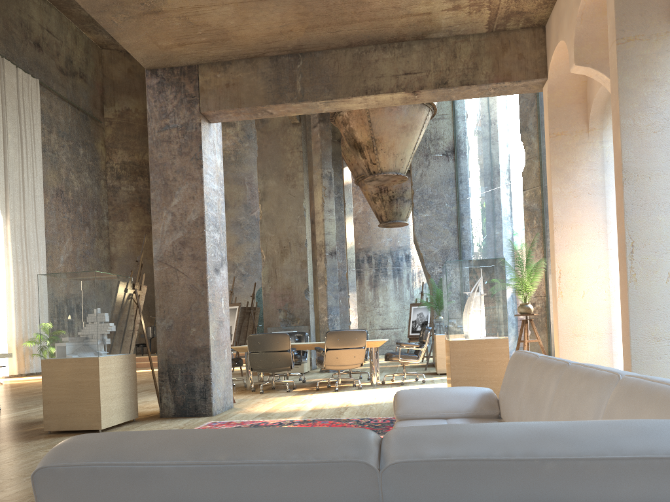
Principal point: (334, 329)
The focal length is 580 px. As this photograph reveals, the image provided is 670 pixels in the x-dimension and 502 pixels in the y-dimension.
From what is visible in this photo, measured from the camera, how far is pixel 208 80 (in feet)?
20.5

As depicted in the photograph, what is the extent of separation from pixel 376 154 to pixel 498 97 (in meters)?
20.4

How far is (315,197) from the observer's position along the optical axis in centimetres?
1241

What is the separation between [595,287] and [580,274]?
0.20m

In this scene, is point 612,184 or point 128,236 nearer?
point 128,236

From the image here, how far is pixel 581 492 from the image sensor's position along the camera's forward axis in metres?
0.75

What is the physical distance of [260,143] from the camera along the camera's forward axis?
13.3 m

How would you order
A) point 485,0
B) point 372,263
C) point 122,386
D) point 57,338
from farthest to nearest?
point 57,338 > point 372,263 > point 122,386 > point 485,0

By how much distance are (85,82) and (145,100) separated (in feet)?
8.08

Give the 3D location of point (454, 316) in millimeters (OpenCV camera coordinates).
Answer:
(12858, -1362, 61914)

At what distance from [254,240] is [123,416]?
49.6 ft

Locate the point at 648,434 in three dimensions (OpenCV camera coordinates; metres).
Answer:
(0.42, 0.14, 0.77)

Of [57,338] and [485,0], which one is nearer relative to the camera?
[485,0]

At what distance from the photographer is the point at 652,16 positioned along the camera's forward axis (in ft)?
12.8

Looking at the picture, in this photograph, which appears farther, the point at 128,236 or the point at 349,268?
the point at 128,236

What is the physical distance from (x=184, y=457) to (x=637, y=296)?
3.85m

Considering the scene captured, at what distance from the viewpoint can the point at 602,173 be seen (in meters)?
5.78

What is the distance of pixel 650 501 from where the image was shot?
74 centimetres

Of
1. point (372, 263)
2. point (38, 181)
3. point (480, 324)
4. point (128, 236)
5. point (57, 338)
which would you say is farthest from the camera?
point (57, 338)

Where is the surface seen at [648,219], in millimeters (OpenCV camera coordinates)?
(2123, -738, 3899)

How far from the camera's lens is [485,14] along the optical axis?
553 centimetres

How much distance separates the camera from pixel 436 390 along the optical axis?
3.28 m

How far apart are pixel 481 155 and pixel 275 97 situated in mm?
54461
